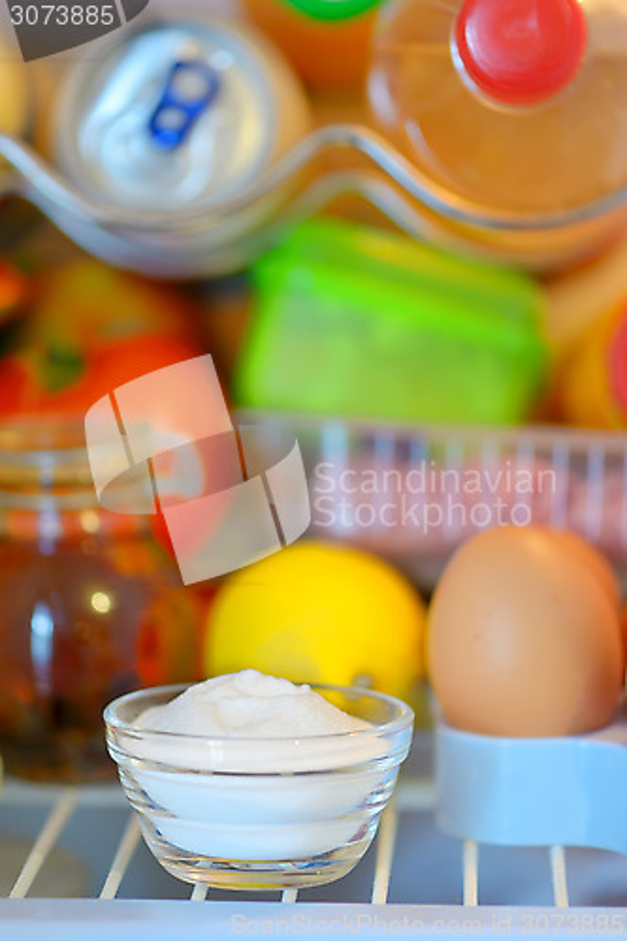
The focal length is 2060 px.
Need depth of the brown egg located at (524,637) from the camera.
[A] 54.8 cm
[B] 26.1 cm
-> A
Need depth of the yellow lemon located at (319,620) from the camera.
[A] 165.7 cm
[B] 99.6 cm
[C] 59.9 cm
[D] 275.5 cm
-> C
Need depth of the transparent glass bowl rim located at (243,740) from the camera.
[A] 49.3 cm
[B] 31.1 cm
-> A
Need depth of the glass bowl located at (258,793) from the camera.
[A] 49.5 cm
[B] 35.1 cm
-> A
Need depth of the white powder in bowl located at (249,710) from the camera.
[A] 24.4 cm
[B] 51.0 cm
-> B
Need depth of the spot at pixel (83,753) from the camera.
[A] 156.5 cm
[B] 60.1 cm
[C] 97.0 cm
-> B
